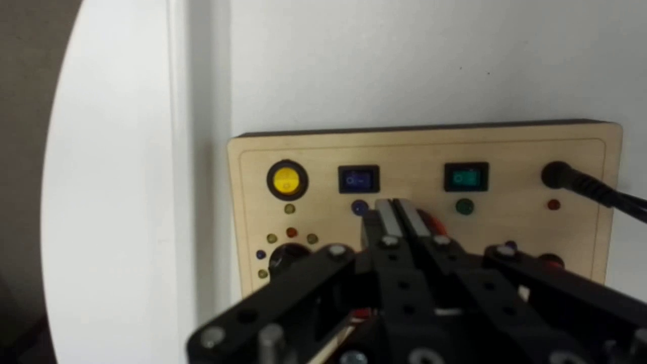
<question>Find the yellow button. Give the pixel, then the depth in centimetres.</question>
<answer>[287, 181], 19.5 cm</answer>
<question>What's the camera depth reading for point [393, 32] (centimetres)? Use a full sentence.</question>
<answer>Point [393, 32] appears at a camera distance of 20.2 cm.</answer>
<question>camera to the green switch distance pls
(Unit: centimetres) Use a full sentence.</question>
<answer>The z-distance from the camera to the green switch is 18.3 cm.</answer>
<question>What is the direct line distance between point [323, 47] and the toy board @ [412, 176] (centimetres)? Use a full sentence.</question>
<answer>The distance separating point [323, 47] and the toy board @ [412, 176] is roughly 8.9 cm.</answer>
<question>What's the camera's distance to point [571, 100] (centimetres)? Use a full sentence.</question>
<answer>From the lens, point [571, 100] is about 19.7 cm away.</answer>
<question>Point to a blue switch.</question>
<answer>[358, 180]</answer>
